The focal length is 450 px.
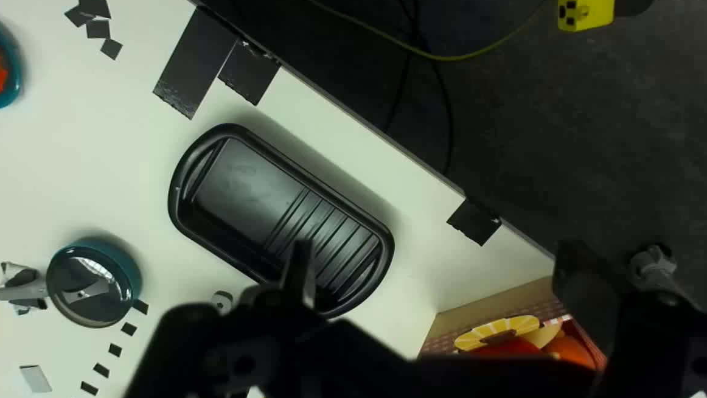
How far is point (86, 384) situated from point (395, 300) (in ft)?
1.648

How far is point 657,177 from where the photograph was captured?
125.4 cm

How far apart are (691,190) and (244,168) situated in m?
1.300

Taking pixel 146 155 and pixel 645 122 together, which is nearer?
pixel 146 155

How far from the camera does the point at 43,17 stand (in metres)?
0.462

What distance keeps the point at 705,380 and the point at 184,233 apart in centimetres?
48.6

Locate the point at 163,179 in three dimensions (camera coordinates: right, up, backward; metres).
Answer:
(-0.224, 0.023, -0.521)

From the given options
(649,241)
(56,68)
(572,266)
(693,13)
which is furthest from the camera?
(649,241)

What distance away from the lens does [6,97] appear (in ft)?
1.597

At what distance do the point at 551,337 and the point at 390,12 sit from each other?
97.3cm

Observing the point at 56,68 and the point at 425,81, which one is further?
the point at 425,81

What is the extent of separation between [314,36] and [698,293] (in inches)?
54.08

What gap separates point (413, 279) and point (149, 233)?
33.1cm

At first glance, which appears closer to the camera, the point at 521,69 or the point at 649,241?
the point at 521,69

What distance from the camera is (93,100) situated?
492 mm

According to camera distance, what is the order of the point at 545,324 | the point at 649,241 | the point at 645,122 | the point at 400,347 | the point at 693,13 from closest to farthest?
the point at 545,324, the point at 400,347, the point at 693,13, the point at 645,122, the point at 649,241

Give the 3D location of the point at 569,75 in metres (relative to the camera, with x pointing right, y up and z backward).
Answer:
(0.566, 0.324, -1.182)

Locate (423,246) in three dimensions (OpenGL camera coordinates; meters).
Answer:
(0.081, -0.055, -0.518)

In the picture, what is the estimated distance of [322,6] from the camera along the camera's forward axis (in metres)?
1.197

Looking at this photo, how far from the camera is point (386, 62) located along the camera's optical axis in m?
1.235

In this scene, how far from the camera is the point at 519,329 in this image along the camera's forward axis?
1.385ft

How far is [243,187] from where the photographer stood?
1.677 ft

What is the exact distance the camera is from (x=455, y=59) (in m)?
1.208
